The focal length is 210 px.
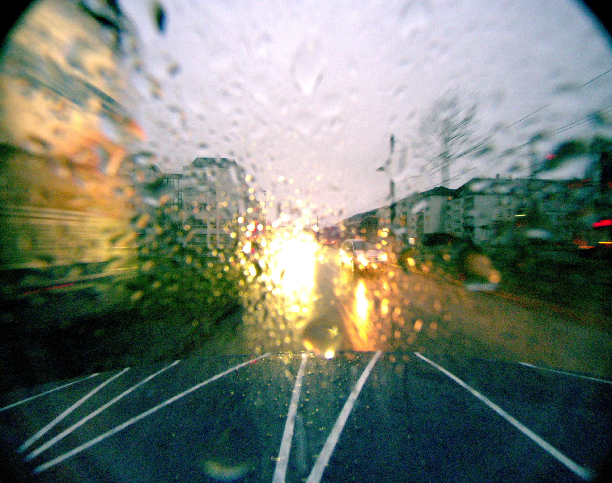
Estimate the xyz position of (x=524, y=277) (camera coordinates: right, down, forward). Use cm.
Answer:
(857, 132, 849)

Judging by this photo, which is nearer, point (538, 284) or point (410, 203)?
point (538, 284)

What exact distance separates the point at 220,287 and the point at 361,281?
6.87m

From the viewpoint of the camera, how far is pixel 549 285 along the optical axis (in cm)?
663

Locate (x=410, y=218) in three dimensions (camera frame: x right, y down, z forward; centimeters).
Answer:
(3534, -880, 7361)

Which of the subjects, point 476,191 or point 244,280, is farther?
point 476,191

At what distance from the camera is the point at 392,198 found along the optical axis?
1428cm

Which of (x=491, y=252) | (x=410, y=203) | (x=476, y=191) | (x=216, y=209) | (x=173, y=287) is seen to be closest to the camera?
(x=173, y=287)

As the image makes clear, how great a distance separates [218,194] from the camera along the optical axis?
49.8 m

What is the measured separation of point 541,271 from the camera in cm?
996

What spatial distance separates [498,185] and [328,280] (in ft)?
255

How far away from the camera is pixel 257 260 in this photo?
61.4 ft

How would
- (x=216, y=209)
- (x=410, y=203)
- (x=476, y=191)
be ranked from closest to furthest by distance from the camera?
(x=216, y=209) → (x=476, y=191) → (x=410, y=203)

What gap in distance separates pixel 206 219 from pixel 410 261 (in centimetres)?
4932

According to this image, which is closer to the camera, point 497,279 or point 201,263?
point 497,279

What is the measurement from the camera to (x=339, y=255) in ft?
44.1

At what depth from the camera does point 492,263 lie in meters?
13.6

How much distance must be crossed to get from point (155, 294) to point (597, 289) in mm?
7780

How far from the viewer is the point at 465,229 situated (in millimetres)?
60512

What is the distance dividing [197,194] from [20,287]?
5357cm

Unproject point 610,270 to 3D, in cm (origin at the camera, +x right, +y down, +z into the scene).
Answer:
(260, 22, 184)

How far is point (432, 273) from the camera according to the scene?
918 centimetres

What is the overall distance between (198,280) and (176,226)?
7486 millimetres
